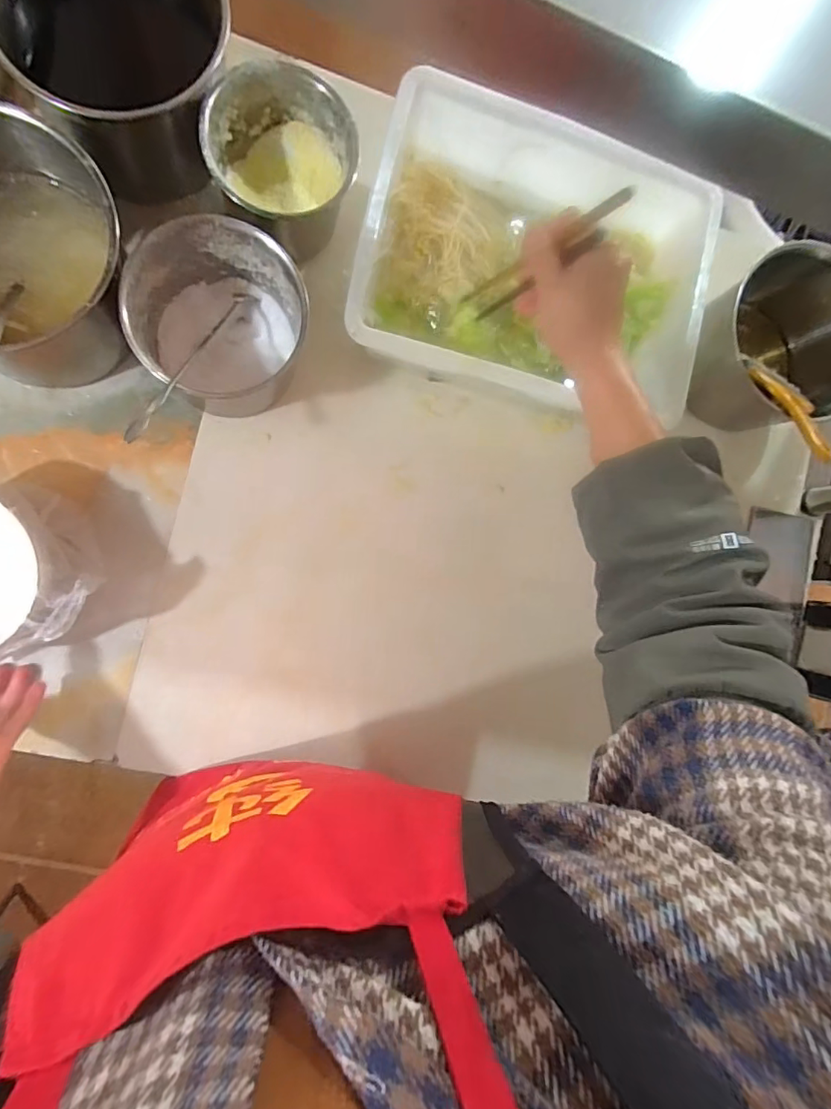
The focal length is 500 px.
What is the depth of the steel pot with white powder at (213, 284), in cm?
49.0
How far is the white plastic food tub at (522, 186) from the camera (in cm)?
54.8
